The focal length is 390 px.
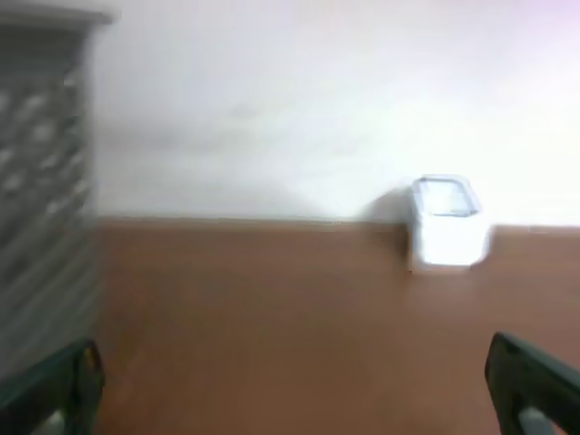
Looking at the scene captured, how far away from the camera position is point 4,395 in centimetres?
6.7

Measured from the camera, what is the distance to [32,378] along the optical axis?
2.85 inches

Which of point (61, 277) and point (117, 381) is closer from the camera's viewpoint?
point (61, 277)

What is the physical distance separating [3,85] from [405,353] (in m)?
0.367

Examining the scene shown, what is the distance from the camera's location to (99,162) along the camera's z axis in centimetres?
61.5

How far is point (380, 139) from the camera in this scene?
601 mm

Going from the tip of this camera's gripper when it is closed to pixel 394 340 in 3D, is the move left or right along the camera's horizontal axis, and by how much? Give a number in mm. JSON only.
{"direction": "right", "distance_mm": 105}

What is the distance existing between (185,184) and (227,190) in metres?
0.068

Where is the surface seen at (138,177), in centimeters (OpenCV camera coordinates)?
(-24.0, -6.4, 62.6)

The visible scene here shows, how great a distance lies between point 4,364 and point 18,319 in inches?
0.97

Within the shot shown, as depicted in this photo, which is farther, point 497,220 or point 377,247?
point 497,220

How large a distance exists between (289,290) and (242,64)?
0.324 m

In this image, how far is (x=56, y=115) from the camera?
0.243 m

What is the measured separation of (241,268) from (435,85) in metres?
0.382

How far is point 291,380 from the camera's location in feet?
1.115

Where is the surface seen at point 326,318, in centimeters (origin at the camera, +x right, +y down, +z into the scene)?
(4.0, 10.8, 42.0)

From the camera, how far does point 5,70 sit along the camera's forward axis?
19.3 cm

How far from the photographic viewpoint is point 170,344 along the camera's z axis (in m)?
0.373

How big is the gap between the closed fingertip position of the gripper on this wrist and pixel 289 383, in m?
0.265

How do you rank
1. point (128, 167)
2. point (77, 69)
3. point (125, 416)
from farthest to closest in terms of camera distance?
point (128, 167) > point (125, 416) > point (77, 69)

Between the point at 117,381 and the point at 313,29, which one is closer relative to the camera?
the point at 117,381

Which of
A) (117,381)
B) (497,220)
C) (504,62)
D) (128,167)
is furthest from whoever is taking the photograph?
(497,220)

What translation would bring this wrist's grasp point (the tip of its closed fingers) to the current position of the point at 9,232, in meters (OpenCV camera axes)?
(-0.152, -0.026, 0.117)

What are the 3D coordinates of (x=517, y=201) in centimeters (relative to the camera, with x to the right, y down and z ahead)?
(38.1, -2.7, 64.6)

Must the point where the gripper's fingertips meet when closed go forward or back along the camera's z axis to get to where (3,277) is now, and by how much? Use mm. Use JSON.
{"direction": "forward", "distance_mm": 116}

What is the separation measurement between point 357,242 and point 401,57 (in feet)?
0.892

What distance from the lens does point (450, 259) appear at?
0.523 meters
